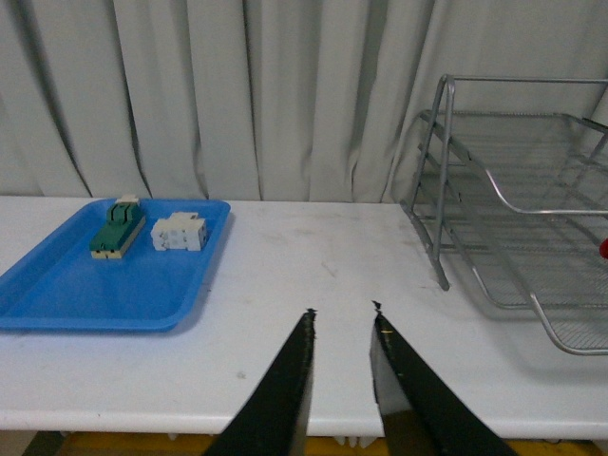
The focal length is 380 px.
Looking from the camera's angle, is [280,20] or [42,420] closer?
[42,420]

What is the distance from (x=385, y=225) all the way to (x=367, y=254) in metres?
0.10

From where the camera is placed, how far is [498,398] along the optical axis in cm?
37.9

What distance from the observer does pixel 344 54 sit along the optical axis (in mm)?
588

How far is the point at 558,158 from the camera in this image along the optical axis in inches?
26.72

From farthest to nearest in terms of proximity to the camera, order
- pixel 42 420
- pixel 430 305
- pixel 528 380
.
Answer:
pixel 430 305 > pixel 528 380 > pixel 42 420

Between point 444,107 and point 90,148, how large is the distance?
629 mm

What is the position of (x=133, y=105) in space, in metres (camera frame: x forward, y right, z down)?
(0.640, -0.289, -0.217)

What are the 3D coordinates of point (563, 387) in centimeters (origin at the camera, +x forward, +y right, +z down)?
(39.1, 27.1, 16.0)

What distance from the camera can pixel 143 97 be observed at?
2.063 ft

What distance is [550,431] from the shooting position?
35.4 cm

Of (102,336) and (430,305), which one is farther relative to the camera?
(430,305)

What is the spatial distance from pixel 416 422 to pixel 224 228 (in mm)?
619

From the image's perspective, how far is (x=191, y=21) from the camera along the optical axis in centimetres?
56.1

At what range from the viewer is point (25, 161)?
0.72 meters

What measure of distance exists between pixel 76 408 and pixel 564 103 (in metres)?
0.81

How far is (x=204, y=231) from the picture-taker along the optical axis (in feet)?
1.98

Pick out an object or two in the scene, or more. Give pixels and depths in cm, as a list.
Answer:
- green-and-cream switch block [118, 226]: 59.7 cm
